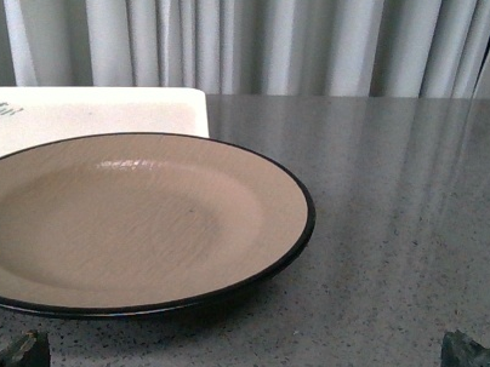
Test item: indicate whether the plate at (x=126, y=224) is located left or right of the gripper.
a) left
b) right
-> a) left
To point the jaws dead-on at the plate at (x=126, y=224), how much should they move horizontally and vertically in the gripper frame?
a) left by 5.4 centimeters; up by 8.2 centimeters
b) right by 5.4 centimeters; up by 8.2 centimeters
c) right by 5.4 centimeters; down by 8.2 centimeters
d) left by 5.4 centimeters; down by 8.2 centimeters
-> d) left by 5.4 centimeters; down by 8.2 centimeters
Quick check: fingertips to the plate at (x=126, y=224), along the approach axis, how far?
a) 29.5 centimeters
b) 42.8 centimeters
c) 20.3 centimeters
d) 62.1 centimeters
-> c) 20.3 centimeters
